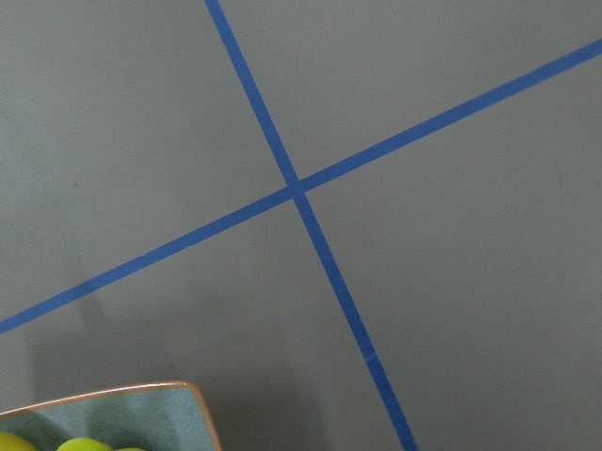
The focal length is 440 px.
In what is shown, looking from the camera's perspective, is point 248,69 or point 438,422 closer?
point 438,422

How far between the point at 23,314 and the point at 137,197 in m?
0.140

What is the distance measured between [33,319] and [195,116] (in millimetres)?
218

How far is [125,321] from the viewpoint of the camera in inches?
13.89

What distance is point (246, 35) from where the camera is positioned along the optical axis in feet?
1.129

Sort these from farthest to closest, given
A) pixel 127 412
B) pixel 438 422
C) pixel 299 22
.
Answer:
pixel 299 22 → pixel 438 422 → pixel 127 412

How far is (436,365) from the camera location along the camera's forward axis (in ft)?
1.042

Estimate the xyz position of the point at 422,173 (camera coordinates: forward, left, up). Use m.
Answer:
(0.323, -0.090, 0.040)

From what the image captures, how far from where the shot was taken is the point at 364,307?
32.6 centimetres

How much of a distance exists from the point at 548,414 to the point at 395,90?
0.257 m

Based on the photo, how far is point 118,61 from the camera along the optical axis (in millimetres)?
359

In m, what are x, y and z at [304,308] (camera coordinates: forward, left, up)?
(0.333, -0.002, -0.062)

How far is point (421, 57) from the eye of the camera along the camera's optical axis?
1.066ft

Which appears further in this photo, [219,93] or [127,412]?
[219,93]

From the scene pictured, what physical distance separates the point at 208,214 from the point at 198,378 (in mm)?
129

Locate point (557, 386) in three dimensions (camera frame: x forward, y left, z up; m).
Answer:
(0.306, -0.180, -0.112)

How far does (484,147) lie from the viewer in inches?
12.48

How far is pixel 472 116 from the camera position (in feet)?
1.046

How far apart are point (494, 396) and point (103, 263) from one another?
31.6cm

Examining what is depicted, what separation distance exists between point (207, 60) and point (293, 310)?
0.209m

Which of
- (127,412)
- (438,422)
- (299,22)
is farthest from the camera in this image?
(299,22)

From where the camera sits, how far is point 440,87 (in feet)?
1.058
